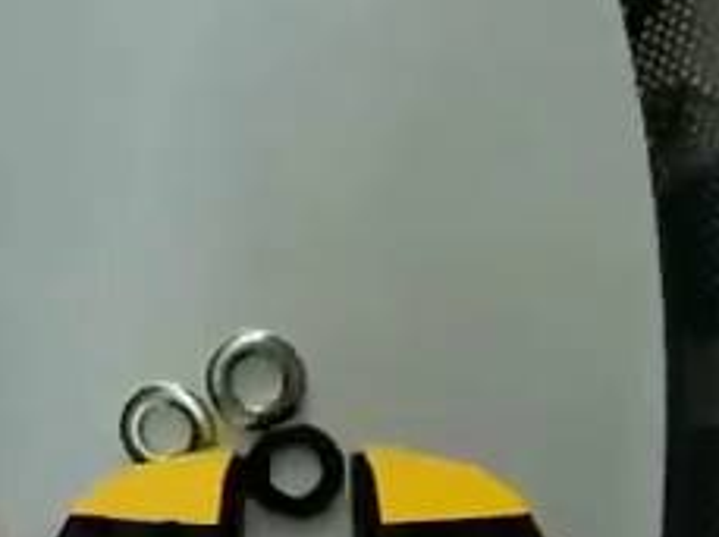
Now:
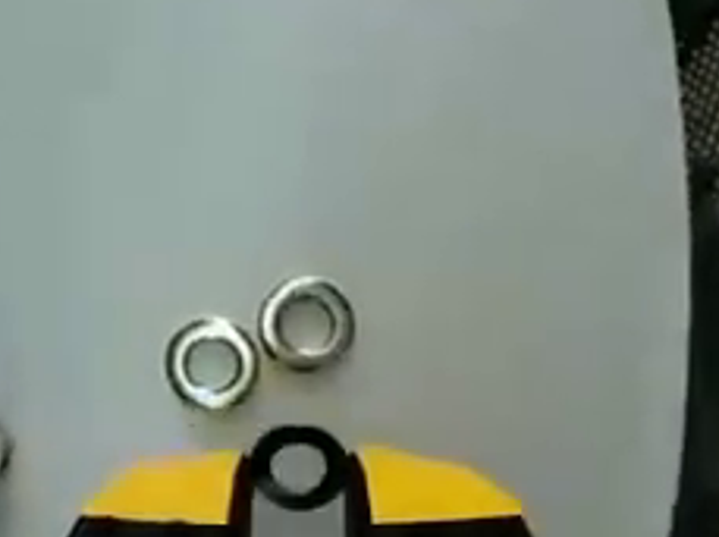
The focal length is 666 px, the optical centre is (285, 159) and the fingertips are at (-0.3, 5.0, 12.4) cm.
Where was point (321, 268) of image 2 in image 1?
[270, 320]
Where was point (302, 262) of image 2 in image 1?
[252, 314]
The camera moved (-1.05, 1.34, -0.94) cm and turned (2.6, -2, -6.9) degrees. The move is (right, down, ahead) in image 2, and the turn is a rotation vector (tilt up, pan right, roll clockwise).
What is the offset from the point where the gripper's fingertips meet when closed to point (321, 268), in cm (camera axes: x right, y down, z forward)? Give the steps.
Match in image 1: (270, 320)
Lens distortion: small
With the camera's turn undone = (270, 320) rotated by (-2.6, 2, 6.9) degrees = (272, 351)
Disparity in y = 351 - 268 = 83 px
Pixels from centre = 351 - 159 = 192 px
Depth = (focal length * move down - pixels from centre * move ahead) / disparity = (666 * 1.34 - 192 * (-0.94)) / 83 = (892.44 - (-180.48)) / 83 = 1072.92 / 83 = 12.9 cm
Right of the camera = (x - centre x) * depth / focal length = (321 - 285) * 12.9 / 666 = 0.7 cm
Down from the camera = (y - centre y) * depth / focal length = (268 - 159) * 12.9 / 666 = 2.1 cm
Offset = (right, down, depth) - fingertips = (0.7, 2.1, 12.9) - (-0.3, 5.0, 12.4) = (1.0, -2.9, 0.5) cm
Is that point where the fingertips would close? no
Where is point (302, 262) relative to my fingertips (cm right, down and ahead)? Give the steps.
Match in image 1: (252, 314)
Lens distortion: small
With the camera's turn undone = (252, 314) rotated by (-2.6, 2, 6.9) degrees = (255, 342)
Disparity in y = 342 - 262 = 80 px
Pixels from centre = 342 - 159 = 183 px
Depth = (focal length * move down - pixels from centre * move ahead) / disparity = (666 * 1.34 - 183 * (-0.94)) / 80 = (892.44 - (-172.02)) / 80 = 1064.46 / 80 = 13.3 cm
Right of the camera = (x - centre x) * depth / focal length = (302 - 285) * 13.3 / 666 = 0.3 cm
Down from the camera = (y - centre y) * depth / focal length = (262 - 159) * 13.3 / 666 = 2.1 cm
Offset = (right, down, depth) - fingertips = (0.3, 2.1, 13.3) - (-0.3, 5.0, 12.4) = (0.6, -2.9, 0.9) cm
Is that point where the fingertips would close? no
